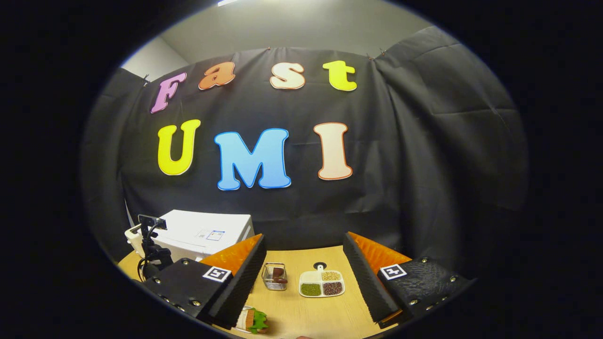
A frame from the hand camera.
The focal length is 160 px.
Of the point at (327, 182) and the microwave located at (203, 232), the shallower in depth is the microwave located at (203, 232).
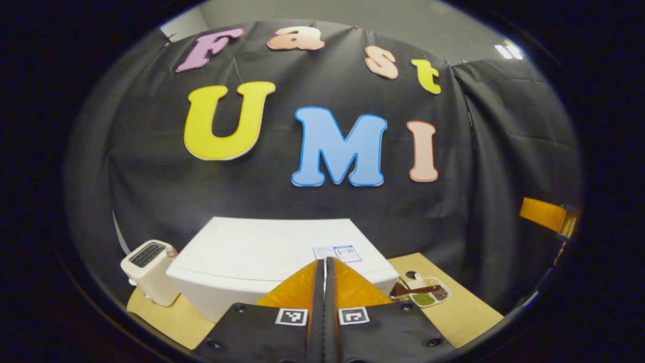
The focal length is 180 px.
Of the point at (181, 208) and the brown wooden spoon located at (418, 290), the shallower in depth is the brown wooden spoon located at (418, 290).
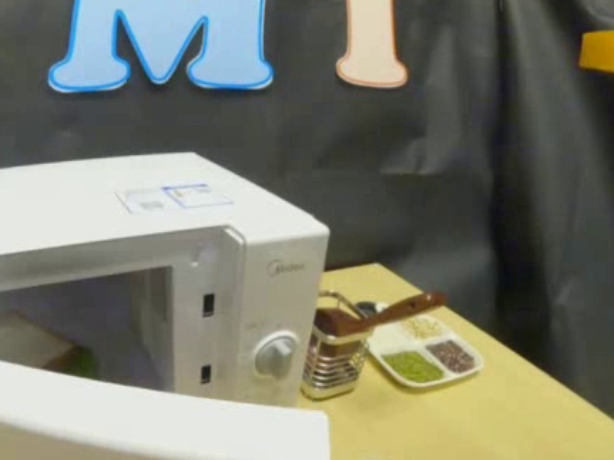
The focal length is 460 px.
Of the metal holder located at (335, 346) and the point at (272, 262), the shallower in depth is the point at (272, 262).
